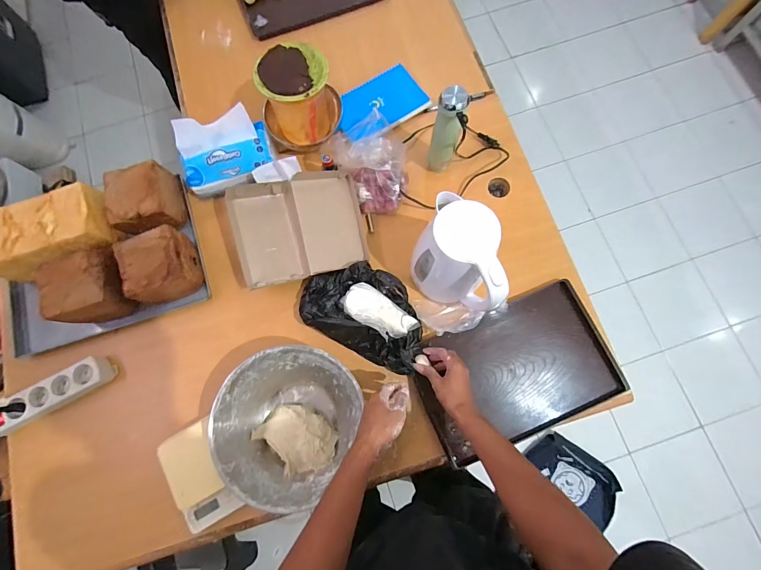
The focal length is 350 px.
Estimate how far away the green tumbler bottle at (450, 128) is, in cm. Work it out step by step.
Endpoints: (457, 85), (436, 172)
True size ≈ 17.3 cm
Size in the image = sqrt((457 - 436)^2 + (172 - 85)^2) = 89 px
Distance = focal length * true size / size in the image = 350 * 17.3 / 89 = 68.0 cm
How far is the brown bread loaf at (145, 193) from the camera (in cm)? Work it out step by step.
Endpoints: (104, 198), (185, 199)
True size ≈ 16.7 cm
Size in the image = sqrt((185 - 104)^2 + (199 - 198)^2) = 81 px
Distance = focal length * true size / size in the image = 350 * 16.7 / 81 = 72.2 cm
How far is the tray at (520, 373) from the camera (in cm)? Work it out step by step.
Endpoints: (426, 413), (598, 330)
True size ≈ 37.3 cm
Size in the image = sqrt((598 - 426)^2 + (413 - 330)^2) = 191 px
Distance = focal length * true size / size in the image = 350 * 37.3 / 191 = 68.4 cm
